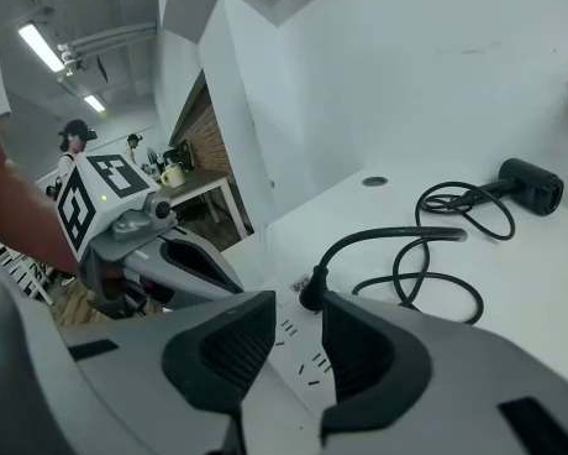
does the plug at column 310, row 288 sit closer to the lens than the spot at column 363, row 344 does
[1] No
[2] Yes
1
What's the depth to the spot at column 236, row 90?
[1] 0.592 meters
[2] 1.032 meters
1
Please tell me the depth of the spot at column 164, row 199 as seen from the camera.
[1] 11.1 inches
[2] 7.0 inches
2
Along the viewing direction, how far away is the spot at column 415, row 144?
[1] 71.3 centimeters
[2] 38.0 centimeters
2
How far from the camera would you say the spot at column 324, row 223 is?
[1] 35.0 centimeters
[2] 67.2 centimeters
1
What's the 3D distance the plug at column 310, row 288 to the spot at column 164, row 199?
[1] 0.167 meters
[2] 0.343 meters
1
